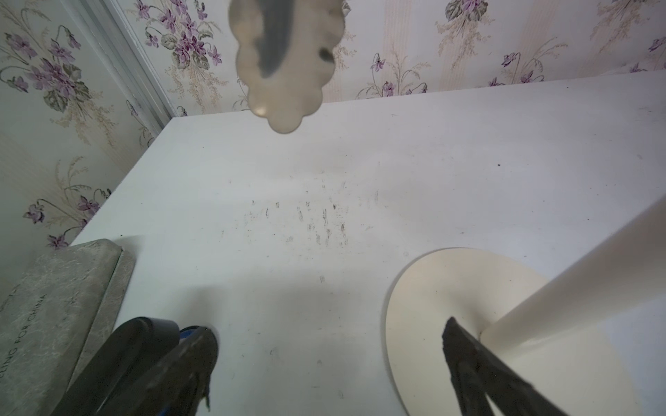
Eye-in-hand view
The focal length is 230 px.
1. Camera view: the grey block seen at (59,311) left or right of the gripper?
Hmm, left.
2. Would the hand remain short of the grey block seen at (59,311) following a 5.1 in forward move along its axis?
no
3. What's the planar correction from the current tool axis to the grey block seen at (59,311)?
Move the gripper 7.7 in left and 2.1 in down.
